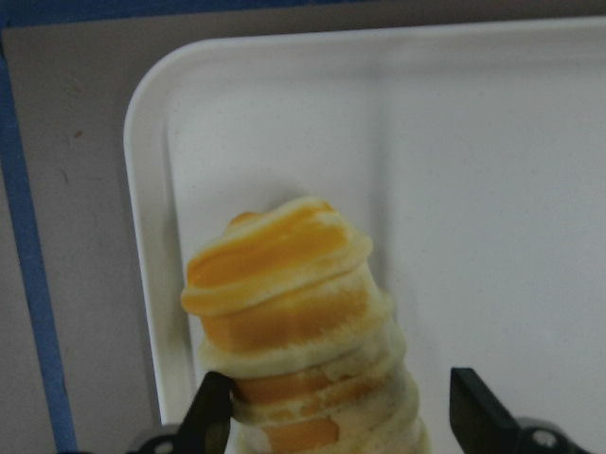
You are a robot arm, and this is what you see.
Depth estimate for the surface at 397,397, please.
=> About 0.141 meters
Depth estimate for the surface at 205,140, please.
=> About 0.161 meters
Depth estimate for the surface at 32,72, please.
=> About 0.161 meters
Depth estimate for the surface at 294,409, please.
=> About 0.132 meters
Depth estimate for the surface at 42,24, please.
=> About 0.157 meters
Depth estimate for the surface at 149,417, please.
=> About 0.193 meters
